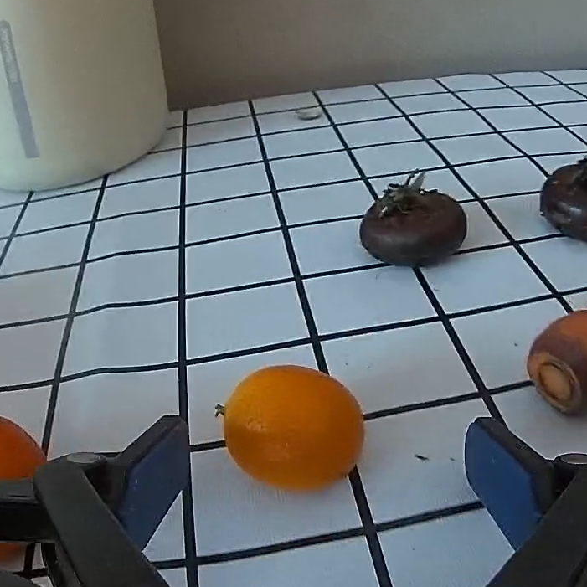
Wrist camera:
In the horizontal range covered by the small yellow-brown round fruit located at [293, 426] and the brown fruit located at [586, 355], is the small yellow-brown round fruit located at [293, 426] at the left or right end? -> left
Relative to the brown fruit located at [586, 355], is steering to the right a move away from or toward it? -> toward
